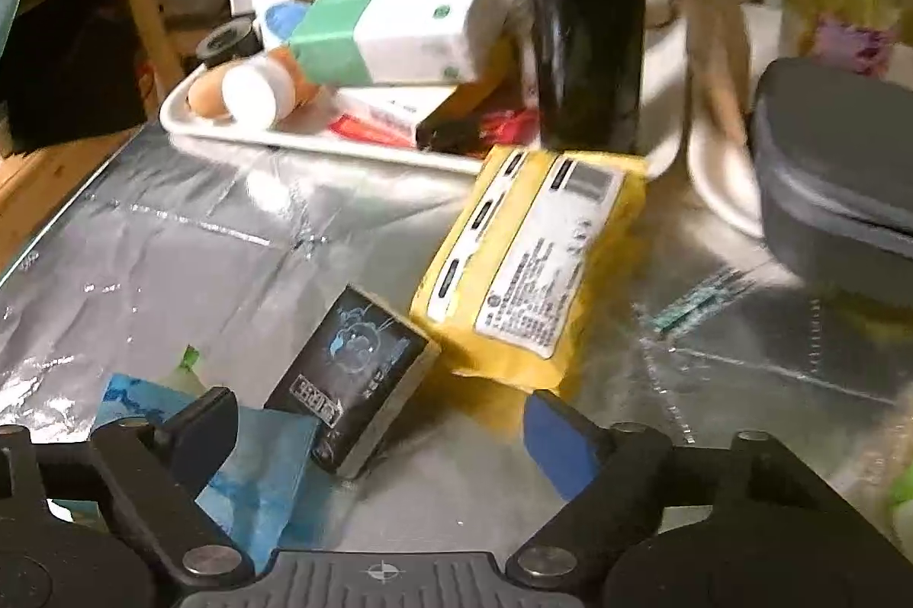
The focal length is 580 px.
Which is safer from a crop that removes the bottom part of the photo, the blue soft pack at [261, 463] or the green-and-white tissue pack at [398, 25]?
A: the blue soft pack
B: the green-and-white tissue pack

B: the green-and-white tissue pack

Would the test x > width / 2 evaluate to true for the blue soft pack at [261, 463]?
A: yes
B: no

B: no

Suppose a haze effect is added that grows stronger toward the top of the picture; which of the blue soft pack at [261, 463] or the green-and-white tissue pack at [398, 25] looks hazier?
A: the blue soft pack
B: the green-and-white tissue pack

B: the green-and-white tissue pack

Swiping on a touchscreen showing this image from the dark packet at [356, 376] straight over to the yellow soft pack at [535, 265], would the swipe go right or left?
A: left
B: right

B: right

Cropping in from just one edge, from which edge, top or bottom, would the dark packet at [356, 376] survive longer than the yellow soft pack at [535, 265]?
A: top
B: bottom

A: top

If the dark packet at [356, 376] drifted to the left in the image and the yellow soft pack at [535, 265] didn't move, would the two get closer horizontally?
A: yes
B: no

B: no

